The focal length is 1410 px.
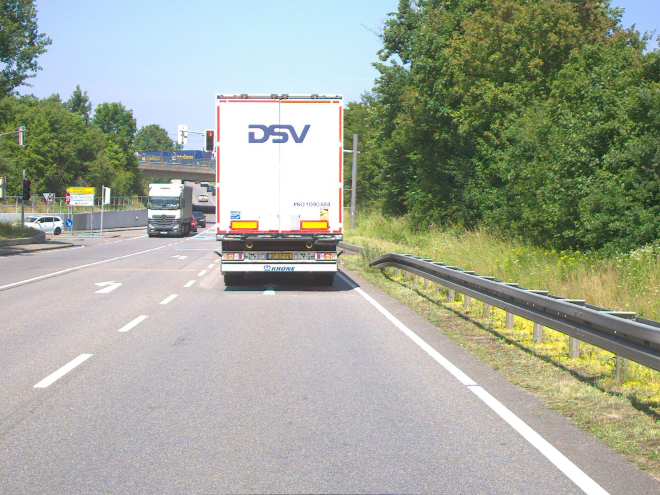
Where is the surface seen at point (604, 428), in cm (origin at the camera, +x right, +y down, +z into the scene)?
(195, 128, 1006)

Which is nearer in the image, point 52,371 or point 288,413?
point 288,413

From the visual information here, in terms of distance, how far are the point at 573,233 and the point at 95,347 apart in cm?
1849

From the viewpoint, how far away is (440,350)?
16369 mm

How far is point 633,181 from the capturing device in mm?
28758

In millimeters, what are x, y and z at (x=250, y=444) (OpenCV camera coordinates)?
(-531, 1311, 9459)

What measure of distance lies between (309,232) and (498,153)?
19744mm

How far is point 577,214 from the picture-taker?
104 ft

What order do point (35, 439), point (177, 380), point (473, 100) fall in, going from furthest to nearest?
point (473, 100) > point (177, 380) > point (35, 439)

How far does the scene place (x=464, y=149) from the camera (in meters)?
56.6

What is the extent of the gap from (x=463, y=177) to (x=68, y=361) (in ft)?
150

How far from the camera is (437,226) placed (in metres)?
57.1

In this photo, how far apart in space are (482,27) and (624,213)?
1922 centimetres

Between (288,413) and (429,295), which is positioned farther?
(429,295)

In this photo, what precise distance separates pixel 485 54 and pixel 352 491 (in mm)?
39701

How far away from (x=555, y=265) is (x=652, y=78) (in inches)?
207

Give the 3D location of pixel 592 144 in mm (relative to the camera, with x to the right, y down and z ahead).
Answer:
(5810, -2251, 31315)

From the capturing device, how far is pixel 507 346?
16.6 meters

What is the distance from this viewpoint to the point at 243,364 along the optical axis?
47.5ft

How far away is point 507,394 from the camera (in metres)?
12.2

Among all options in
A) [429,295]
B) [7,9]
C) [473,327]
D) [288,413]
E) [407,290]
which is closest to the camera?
[288,413]

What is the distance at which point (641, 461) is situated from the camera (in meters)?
8.83

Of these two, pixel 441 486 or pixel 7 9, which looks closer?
pixel 441 486
